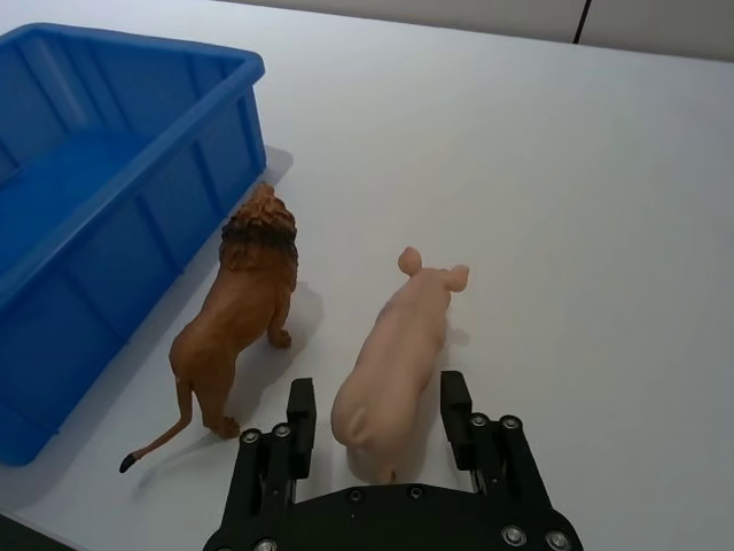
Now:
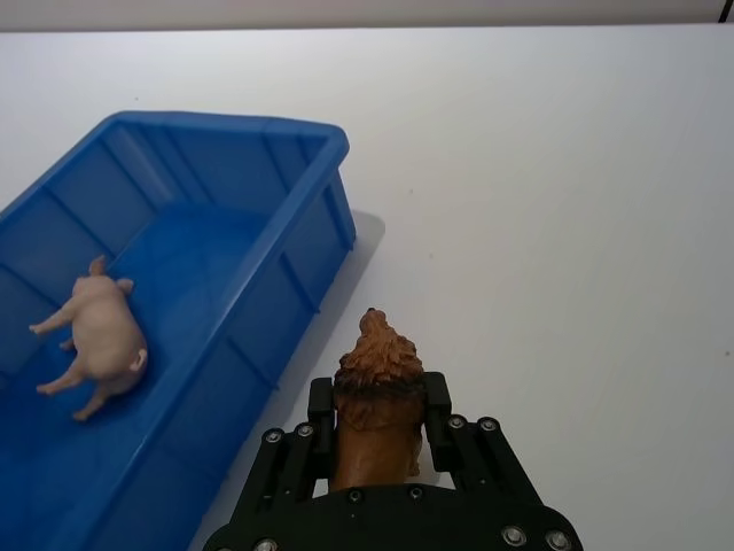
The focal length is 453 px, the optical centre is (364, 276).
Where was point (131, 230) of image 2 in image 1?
[40, 144]
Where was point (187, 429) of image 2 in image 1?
[93, 272]
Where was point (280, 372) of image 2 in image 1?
[186, 263]
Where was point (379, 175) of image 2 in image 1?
[292, 121]
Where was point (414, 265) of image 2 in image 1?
[316, 189]
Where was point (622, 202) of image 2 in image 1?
[490, 153]
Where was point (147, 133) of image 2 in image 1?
[67, 47]
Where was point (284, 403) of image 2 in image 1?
[188, 288]
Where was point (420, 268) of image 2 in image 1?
[321, 191]
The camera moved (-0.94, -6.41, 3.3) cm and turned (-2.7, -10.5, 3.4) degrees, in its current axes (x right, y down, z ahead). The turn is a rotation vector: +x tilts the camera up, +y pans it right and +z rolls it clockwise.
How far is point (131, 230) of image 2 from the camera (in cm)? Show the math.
Match in image 1: (40, 144)
Lens distortion: small
With the camera's turn undone = (40, 144) rotated by (2.7, 10.5, -3.4) degrees = (142, 151)
Shift in y = 151 - 230 = -79 px
Pixels from centre = 151 - 276 = -125 px
Depth = (focal length * move down - pixels from centre * move ahead) / shift = (453 * (-6.41) - (-125) * 3.3) / (-79) = (-2903.73 - (-412.5)) / (-79) = -2491.23 / (-79) = 31.5 cm
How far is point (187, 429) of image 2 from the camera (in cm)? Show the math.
Match in image 1: (93, 272)
Lens distortion: small
With the camera's turn undone = (93, 272) rotated by (2.7, 10.5, -3.4) degrees = (195, 264)
Shift in y = 264 - 429 = -165 px
Pixels from centre = 264 - 276 = -12 px
Depth = (focal length * move down - pixels from centre * move ahead) / shift = (453 * (-6.41) - (-12) * 3.3) / (-165) = (-2903.73 - (-39.6)) / (-165) = -2864.13 / (-165) = 17.4 cm
